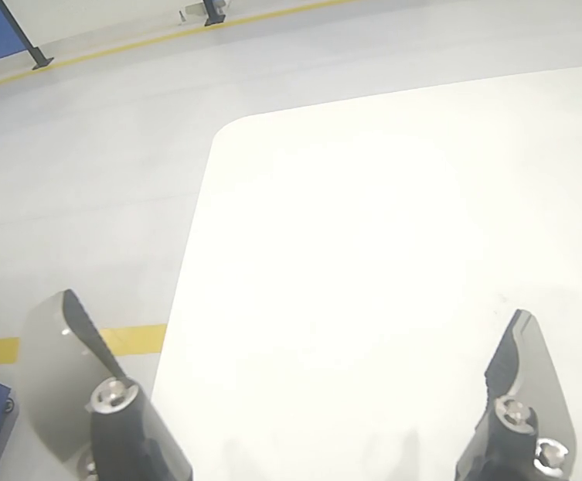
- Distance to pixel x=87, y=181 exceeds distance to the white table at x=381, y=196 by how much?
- 149 centimetres
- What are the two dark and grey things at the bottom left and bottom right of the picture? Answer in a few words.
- The gripper's two fingers
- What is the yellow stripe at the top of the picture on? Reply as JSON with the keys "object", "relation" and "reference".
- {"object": "yellow stripe", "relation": "on", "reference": "floor"}
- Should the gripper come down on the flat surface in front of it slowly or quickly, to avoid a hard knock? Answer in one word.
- Slowly
